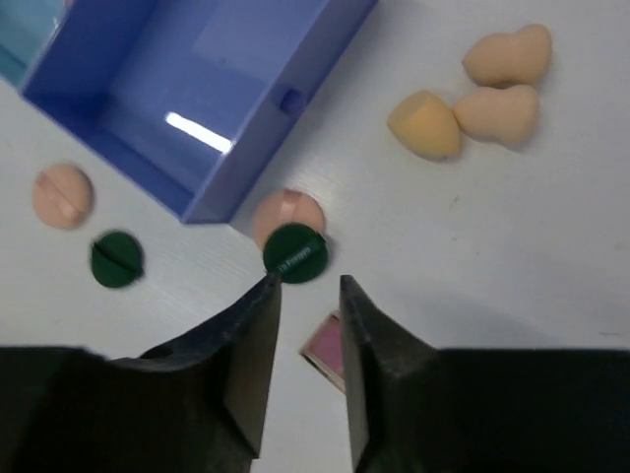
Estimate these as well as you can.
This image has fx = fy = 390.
**Question:** Is the peach egg-shaped sponge at pixel (423, 123) small enough across to fit a 80 mm opening? Write 1 for yes and 0 for no.
**Answer:** 1

**Question:** Tell me how long the peach egg-shaped sponge at pixel (423, 123) is, end to end.
**Answer:** 55 mm.

**Question:** Compute the depth of the peach egg-shaped sponge at pixel (423, 123) in camera coordinates.
**Answer:** 266 mm.

